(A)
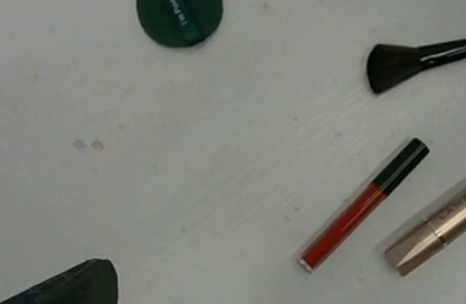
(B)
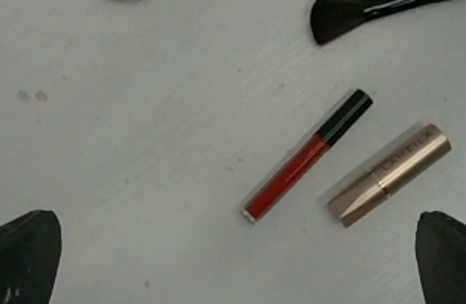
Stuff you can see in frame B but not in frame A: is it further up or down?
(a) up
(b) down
(b)
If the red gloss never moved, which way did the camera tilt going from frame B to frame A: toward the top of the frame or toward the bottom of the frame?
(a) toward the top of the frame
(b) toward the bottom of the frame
(a)
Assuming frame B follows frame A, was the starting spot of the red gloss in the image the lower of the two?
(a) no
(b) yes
(b)
